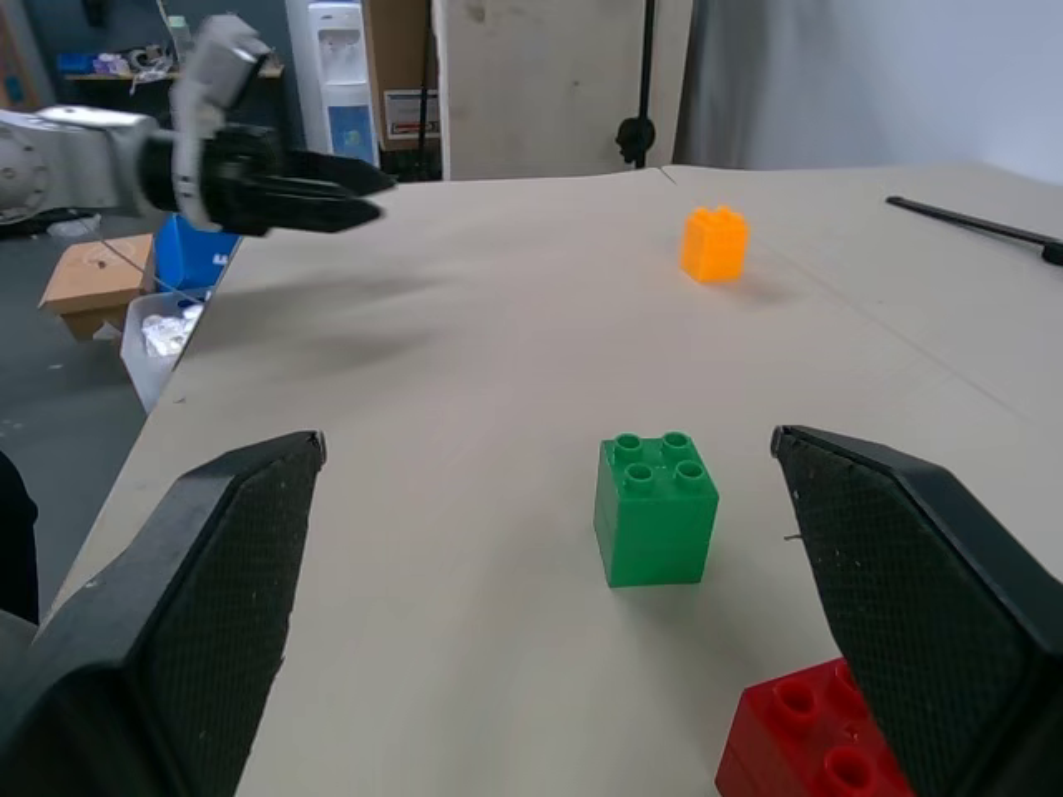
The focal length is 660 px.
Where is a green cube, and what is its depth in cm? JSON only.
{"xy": [656, 508], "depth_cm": 19.7}
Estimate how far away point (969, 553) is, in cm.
6.4
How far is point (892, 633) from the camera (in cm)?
7.4
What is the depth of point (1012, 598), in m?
0.06
